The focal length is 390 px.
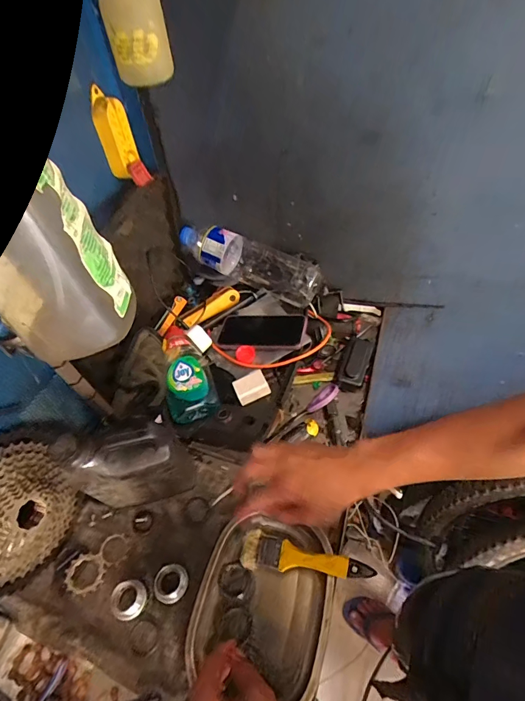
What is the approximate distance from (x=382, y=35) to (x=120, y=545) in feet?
2.313

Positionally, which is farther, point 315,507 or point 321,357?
point 321,357

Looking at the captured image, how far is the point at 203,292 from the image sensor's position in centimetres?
78.5

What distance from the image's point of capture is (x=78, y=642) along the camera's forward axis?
18.31 inches

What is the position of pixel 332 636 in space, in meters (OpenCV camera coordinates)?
(0.196, 0.804, 1.092)

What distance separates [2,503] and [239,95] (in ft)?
2.162

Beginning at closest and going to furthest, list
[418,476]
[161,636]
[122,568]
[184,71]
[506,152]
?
[418,476]
[161,636]
[122,568]
[184,71]
[506,152]

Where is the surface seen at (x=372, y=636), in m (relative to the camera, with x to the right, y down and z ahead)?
(0.311, 0.808, 1.097)

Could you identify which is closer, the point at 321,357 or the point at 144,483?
the point at 144,483

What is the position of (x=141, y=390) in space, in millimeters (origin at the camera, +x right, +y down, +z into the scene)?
(-187, 62, 599)

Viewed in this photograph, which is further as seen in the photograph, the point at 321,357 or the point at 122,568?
the point at 321,357

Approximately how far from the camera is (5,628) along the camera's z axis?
46.7cm

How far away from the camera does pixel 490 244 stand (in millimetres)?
632

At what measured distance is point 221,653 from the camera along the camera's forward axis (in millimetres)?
380

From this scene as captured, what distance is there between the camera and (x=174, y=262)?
2.479ft

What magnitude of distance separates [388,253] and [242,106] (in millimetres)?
358

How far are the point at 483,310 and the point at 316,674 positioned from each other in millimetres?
641

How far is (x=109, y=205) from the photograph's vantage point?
0.619 m

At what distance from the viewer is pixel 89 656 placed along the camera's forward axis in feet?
1.504

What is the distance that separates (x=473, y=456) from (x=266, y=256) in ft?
1.524

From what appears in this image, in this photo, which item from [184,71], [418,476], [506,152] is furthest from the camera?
[506,152]

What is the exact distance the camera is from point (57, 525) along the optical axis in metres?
0.523

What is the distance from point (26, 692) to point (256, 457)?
365mm
